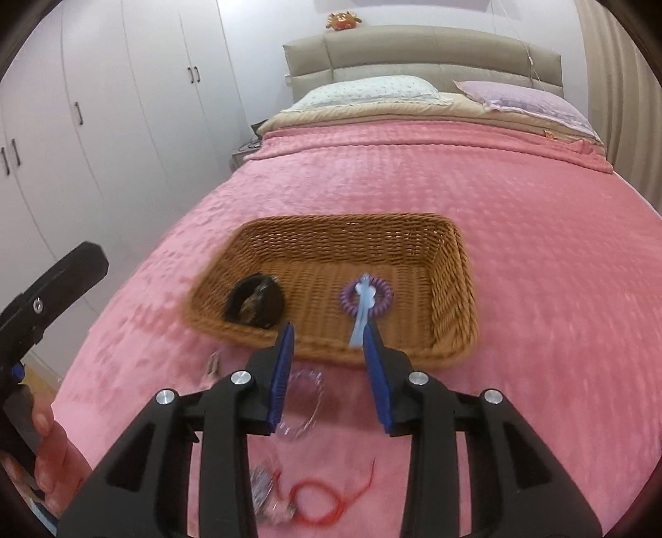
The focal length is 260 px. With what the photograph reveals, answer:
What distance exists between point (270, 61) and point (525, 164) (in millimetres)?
1786

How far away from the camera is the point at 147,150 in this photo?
37.79 inches

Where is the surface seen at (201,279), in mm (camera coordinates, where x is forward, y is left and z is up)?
(273, 151, -12)

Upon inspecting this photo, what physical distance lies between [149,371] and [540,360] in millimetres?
452

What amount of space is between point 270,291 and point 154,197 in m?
1.248

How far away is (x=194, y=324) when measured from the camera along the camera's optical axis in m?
0.225

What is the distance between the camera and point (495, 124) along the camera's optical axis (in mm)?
761

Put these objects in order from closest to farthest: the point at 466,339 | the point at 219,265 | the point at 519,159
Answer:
the point at 466,339 → the point at 219,265 → the point at 519,159

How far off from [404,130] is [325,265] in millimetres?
753

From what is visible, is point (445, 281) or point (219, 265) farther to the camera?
point (219, 265)

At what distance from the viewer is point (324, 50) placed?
1.141 meters

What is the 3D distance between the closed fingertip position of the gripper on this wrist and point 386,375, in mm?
50

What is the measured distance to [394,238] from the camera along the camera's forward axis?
0.992 ft

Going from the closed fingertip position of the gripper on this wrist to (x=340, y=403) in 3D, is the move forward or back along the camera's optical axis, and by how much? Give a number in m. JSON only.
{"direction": "forward", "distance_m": 0.074}

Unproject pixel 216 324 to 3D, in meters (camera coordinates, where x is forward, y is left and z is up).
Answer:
(0.218, 0.106, -0.052)

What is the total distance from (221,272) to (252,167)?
2.071 ft

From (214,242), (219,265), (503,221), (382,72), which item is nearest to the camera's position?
(219,265)

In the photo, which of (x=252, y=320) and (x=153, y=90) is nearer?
(x=252, y=320)

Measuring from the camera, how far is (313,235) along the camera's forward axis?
0.334 metres

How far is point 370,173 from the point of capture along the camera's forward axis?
1.910 feet

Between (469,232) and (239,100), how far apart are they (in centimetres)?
202.6

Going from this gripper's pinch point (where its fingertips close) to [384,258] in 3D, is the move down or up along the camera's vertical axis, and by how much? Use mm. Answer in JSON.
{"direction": "up", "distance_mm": 49}

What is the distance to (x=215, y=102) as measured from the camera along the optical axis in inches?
53.80

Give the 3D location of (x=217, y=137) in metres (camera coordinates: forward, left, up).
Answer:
(1.469, 0.781, 0.909)

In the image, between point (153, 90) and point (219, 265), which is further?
point (153, 90)

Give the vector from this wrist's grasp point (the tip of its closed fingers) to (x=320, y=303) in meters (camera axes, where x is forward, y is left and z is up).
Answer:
(0.153, 0.012, -0.002)

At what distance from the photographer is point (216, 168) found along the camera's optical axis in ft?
4.982
